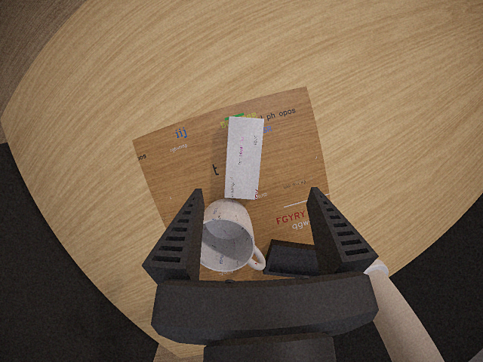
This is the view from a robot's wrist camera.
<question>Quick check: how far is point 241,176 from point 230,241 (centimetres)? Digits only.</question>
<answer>11</answer>
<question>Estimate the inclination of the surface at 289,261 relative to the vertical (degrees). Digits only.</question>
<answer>90</answer>
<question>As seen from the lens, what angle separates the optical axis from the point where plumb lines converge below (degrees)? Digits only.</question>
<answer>16</answer>
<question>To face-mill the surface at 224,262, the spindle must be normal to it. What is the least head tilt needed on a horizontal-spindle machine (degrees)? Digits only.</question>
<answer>1</answer>
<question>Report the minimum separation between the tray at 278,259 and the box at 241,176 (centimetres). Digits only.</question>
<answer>8</answer>
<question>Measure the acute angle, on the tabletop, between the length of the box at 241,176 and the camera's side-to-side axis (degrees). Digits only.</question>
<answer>86</answer>
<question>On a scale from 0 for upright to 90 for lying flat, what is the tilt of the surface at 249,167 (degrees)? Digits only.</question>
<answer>90</answer>
